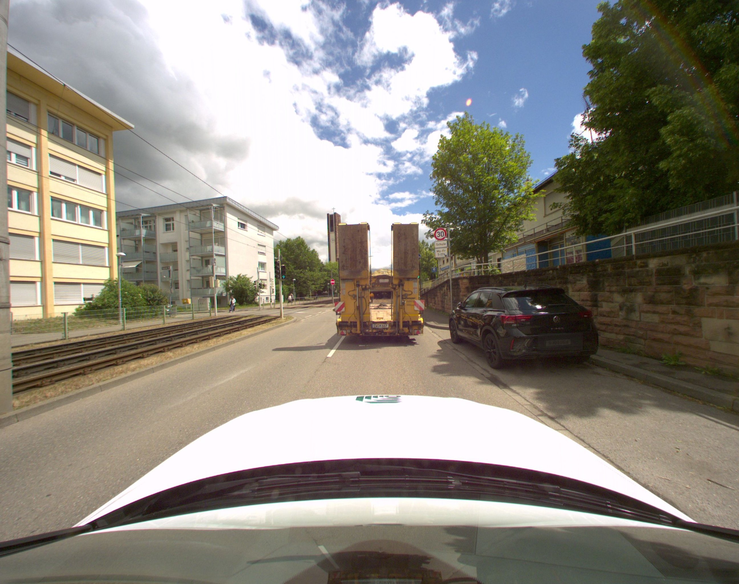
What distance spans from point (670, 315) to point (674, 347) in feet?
1.65

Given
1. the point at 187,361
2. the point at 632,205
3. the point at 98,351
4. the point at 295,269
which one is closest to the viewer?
the point at 187,361

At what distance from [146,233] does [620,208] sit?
47990mm

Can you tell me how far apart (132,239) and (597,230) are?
48782mm

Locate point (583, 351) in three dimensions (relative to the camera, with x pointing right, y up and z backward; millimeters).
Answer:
(3599, -1037, -4766)

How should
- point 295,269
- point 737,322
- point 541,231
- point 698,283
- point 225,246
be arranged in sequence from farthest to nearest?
point 295,269 > point 225,246 > point 541,231 > point 698,283 > point 737,322

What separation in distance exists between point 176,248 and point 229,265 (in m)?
10.0

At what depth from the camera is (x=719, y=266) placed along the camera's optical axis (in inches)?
152

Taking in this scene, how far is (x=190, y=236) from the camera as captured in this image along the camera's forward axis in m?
37.2

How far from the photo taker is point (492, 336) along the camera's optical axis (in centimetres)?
532

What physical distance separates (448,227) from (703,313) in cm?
1147

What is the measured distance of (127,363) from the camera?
22.6 ft

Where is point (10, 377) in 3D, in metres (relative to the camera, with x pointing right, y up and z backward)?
(-4.88, -1.15, -3.70)

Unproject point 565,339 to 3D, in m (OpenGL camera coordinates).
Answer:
(3.23, -0.82, -4.69)

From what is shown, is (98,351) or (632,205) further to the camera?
(98,351)

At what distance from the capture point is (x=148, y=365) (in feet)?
20.3

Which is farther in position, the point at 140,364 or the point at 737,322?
the point at 140,364

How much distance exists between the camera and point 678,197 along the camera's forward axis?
727 cm

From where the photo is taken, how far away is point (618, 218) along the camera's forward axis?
8053 millimetres

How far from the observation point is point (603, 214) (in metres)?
8.23

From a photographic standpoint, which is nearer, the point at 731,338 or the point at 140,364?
the point at 731,338

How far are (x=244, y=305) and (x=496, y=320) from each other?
34.2 meters

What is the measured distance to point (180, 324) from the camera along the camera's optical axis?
657 inches
